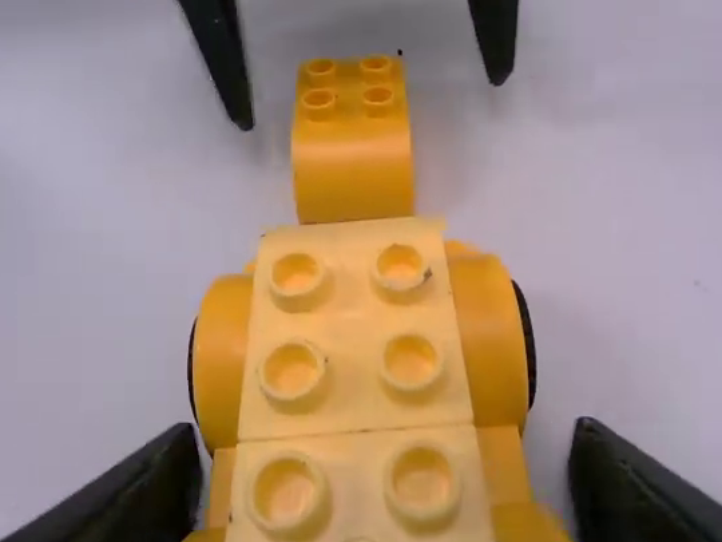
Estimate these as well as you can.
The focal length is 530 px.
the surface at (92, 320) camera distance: 13.3 cm.
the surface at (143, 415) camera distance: 11.6 cm.
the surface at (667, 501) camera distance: 6.3 cm.
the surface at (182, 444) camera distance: 8.9 cm.
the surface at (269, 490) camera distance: 6.4 cm.
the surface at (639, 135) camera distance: 15.5 cm.
